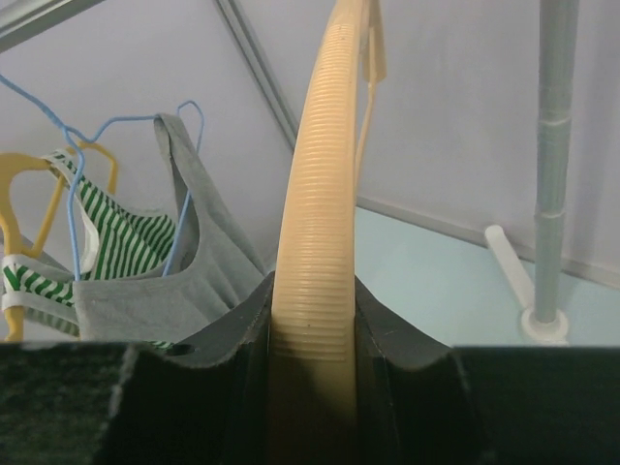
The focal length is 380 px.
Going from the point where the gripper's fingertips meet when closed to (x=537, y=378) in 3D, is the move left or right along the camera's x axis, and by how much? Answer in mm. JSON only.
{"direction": "right", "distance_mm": 21}

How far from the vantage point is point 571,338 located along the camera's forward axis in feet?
1.661

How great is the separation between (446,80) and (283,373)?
49.3cm

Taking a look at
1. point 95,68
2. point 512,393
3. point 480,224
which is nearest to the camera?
point 512,393

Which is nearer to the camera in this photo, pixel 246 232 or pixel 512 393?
pixel 512 393

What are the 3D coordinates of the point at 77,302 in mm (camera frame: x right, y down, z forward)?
(-176, 51, 279)

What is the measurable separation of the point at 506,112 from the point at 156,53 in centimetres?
51.5

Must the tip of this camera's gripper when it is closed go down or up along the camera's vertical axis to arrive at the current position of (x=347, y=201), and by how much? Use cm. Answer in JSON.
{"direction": "up", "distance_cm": 2.6}

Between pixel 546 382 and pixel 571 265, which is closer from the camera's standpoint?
pixel 546 382

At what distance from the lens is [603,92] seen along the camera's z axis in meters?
0.381

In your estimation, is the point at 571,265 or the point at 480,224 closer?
the point at 571,265

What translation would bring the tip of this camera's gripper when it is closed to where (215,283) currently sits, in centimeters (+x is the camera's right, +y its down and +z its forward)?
(-11.9, 4.2, 31.2)

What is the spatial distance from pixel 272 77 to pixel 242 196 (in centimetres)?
23.9

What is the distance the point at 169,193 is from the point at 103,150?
5.20 inches

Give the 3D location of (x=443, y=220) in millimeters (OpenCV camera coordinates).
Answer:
(242, -27, 711)

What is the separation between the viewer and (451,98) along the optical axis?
0.499m

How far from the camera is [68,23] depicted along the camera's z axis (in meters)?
0.497

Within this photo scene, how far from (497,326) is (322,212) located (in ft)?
1.782

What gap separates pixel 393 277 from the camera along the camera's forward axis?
675mm

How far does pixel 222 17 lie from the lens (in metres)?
0.637

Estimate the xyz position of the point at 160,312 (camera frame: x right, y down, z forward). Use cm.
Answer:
(-14.4, 7.2, 35.2)

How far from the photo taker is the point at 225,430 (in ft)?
0.200

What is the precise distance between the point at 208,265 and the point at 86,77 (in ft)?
1.097

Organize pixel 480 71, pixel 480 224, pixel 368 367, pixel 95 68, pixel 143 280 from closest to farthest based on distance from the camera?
pixel 368 367, pixel 143 280, pixel 480 71, pixel 95 68, pixel 480 224

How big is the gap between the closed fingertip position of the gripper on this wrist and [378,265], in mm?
568

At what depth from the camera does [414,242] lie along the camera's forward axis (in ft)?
2.331

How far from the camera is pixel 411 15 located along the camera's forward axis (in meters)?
0.448
